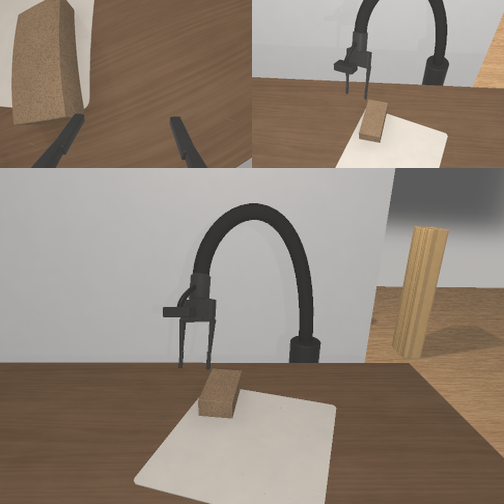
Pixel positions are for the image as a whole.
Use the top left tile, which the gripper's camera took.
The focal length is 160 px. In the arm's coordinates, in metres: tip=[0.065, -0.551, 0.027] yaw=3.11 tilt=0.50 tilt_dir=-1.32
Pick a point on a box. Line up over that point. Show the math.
Box: pixel (46, 64)
Spot straight below the gripper: (133, 118)
Offset right in the image: about -0.077 m
Offset up in the image: about 0.044 m
Image right, in the arm's axes = (cos(yaw), sin(yaw)) = (cos(3.11), sin(3.11)) = (-1.000, 0.032)
Image up, in the arm's axes = (-sin(yaw), cos(yaw)) = (-0.032, -1.000)
Move = offset right * image right + offset up * image up = -0.077 * (-1.000, 0.032) + 0.044 * (-0.032, -1.000) = (0.076, -0.046) m
Goal = tip + move = (0.065, -0.551) + (0.076, -0.046) = (0.141, -0.597) m
Distance to move = sqrt(0.076^2 + (-0.046)^2) = 0.089 m
Lined up to begin with (within 0.02 m)? 0.089 >= 0.02, so no
